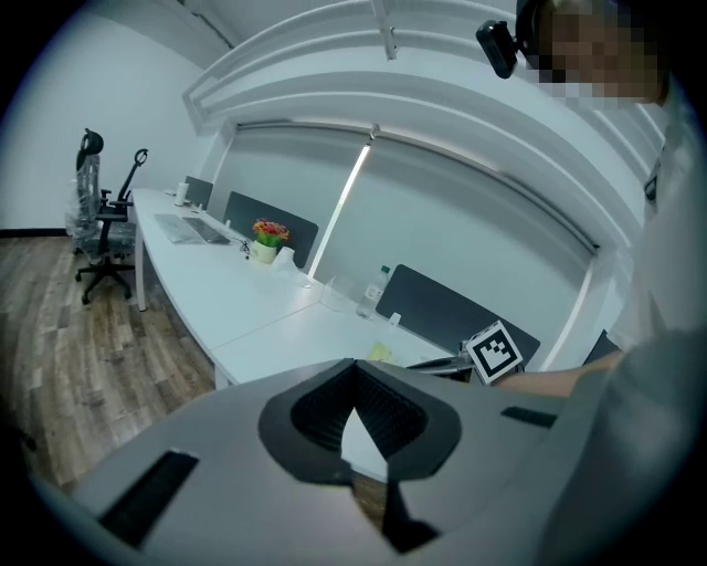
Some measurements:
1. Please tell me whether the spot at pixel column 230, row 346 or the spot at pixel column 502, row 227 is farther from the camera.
It would be the spot at pixel column 502, row 227.
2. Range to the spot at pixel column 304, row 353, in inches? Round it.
Maybe 13 inches.
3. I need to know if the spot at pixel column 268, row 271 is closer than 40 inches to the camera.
Yep.
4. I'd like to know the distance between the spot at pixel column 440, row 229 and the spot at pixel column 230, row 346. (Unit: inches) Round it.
41 inches
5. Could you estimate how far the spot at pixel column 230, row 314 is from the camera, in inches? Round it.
I'd estimate 13 inches.
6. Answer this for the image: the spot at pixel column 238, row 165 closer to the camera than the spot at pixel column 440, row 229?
Nope.
